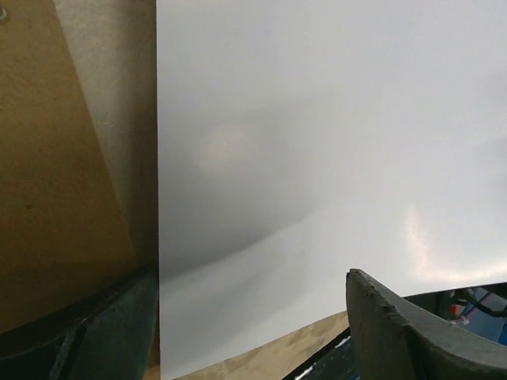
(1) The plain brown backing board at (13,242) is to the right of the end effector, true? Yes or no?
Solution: no
